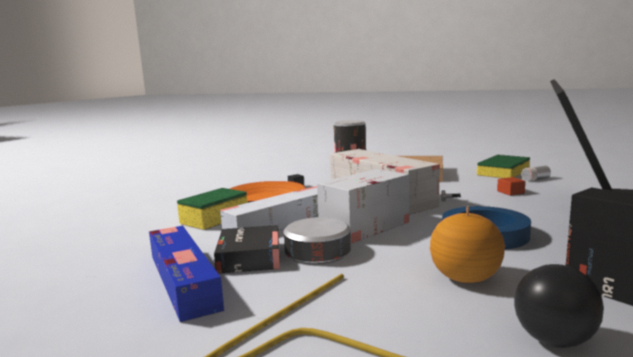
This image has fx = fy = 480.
### camera to the box at (273, 210) distance pls
roughly 702 millimeters

### Tell me whether the point at (388, 258) is closer to the camera than the point at (398, 124).
yes

### What's the as-the-crow-flies distance from the box at (273, 210) to the can at (317, 240)?
roughly 147 millimeters

### What's the range from the camera to the can at (317, 240)?
roughly 572 millimeters

### does the point at (369, 116) sit closer to the lens than the point at (391, 347) does
no

### closer one? the point at (434, 207) / the point at (177, 298)
the point at (177, 298)

### Along the viewing direction, how far away is the point at (531, 326)?
roughly 378 millimeters

